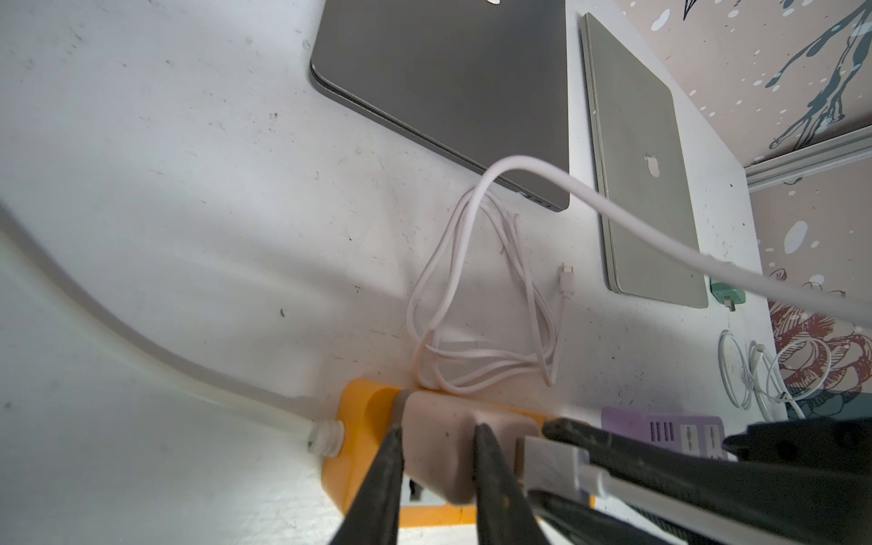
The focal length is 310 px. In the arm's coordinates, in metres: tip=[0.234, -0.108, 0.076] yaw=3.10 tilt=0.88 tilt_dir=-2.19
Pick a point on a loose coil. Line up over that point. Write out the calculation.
Loose coil: pixel (477, 331)
Spot straight below the gripper: (423, 434)
Error right in the picture ≈ 0.076 m
Error up in the picture ≈ 0.035 m
Picture right, in the arm's axes = (cos(yaw), sin(yaw)) = (cos(3.10), sin(3.10)) = (-0.999, 0.042)
Picture up, in the arm's axes = (-sin(yaw), cos(yaw)) = (-0.042, -0.999)
Move = error right × picture right + error up × picture up = 0.076 × (-0.999, 0.042) + 0.035 × (-0.042, -0.999) = (-0.077, -0.032) m
Target = tip + move = (0.234, -0.108) + (-0.077, -0.032) = (0.157, -0.140) m
Length of the move = √((-0.077)² + (-0.032)²) = 0.083 m
Already lined up (within 0.02 m)? 0.083 ≥ 0.02, so no
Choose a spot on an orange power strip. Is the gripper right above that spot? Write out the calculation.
Orange power strip: pixel (364, 410)
Spot straight below the gripper: (423, 434)
Error right in the picture ≈ -0.006 m
Error up in the picture ≈ 0.003 m
Picture right, in the arm's axes = (cos(yaw), sin(yaw)) = (cos(3.10), sin(3.10)) = (-0.999, 0.042)
Picture up, in the arm's axes = (-sin(yaw), cos(yaw)) = (-0.042, -0.999)
Move = error right × picture right + error up × picture up = -0.006 × (-0.999, 0.042) + 0.003 × (-0.042, -0.999) = (0.006, -0.003) m
Target = tip + move = (0.234, -0.108) + (0.006, -0.003) = (0.240, -0.111) m
Length of the move = √(0.006² + (-0.003)²) = 0.007 m
Lined up (within 0.02 m)? 0.007 < 0.02, so yes
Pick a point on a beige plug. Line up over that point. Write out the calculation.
Beige plug: pixel (438, 453)
Spot straight below the gripper: (423, 434)
Error right in the picture ≈ 0.003 m
Error up in the picture ≈ -0.004 m
Picture right, in the arm's axes = (cos(yaw), sin(yaw)) = (cos(3.10), sin(3.10)) = (-0.999, 0.042)
Picture up, in the arm's axes = (-sin(yaw), cos(yaw)) = (-0.042, -0.999)
Move = error right × picture right + error up × picture up = 0.003 × (-0.999, 0.042) + (-0.004) × (-0.042, -0.999) = (-0.003, 0.004) m
Target = tip + move = (0.234, -0.108) + (-0.003, 0.004) = (0.231, -0.104) m
Length of the move = √((-0.003)² + 0.004²) = 0.005 m
Already lined up (within 0.02 m)? 0.005 < 0.02, so yes
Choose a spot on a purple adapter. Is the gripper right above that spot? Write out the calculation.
Purple adapter: pixel (661, 424)
Spot straight below the gripper: (423, 434)
Error right in the picture ≈ 0.234 m
Error up in the picture ≈ -0.031 m (as if seen from straight overhead; perspective puts the point's pixel above the landing spot)
Picture right, in the arm's axes = (cos(yaw), sin(yaw)) = (cos(3.10), sin(3.10)) = (-0.999, 0.042)
Picture up, in the arm's axes = (-sin(yaw), cos(yaw)) = (-0.042, -0.999)
Move = error right × picture right + error up × picture up = 0.234 × (-0.999, 0.042) + (-0.031) × (-0.042, -0.999) = (-0.232, 0.041) m
Target = tip + move = (0.234, -0.108) + (-0.232, 0.041) = (0.002, -0.067) m
Length of the move = √((-0.232)² + 0.041²) = 0.236 m
Lined up (within 0.02 m)? 0.236 ≥ 0.02, so no
